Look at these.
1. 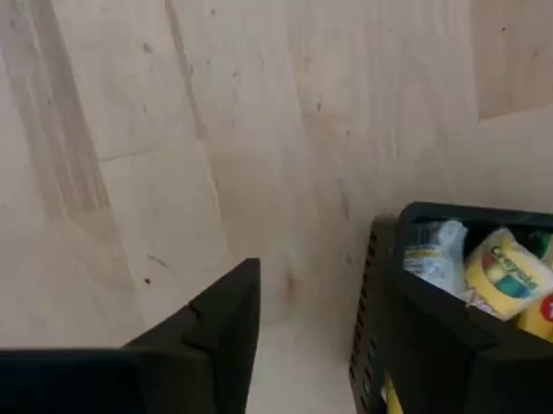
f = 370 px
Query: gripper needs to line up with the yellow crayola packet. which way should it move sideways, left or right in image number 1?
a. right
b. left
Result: a.
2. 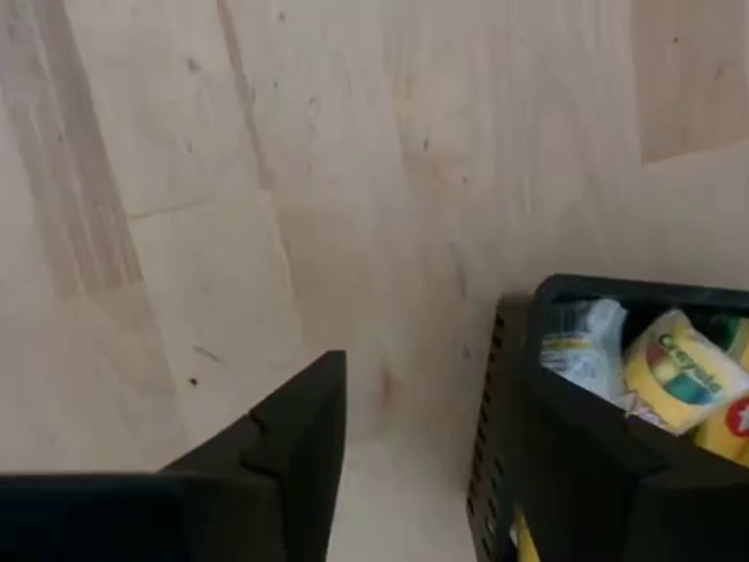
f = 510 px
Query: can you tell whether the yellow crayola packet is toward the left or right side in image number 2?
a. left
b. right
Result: b.
